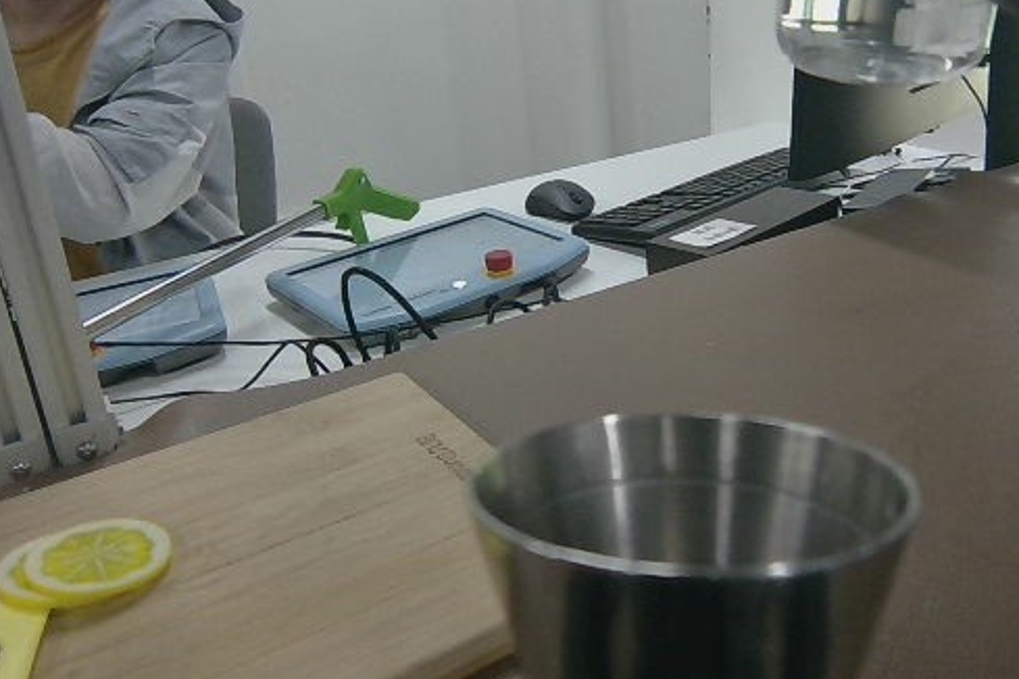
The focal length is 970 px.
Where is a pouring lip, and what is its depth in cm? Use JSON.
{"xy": [517, 540], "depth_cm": 13.9}
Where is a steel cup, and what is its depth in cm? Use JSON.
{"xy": [753, 552], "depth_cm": 18.1}
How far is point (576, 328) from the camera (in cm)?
68.3
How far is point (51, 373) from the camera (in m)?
0.519
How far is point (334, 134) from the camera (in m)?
2.613
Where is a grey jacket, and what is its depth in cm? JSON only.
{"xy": [138, 175], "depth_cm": 115.9}
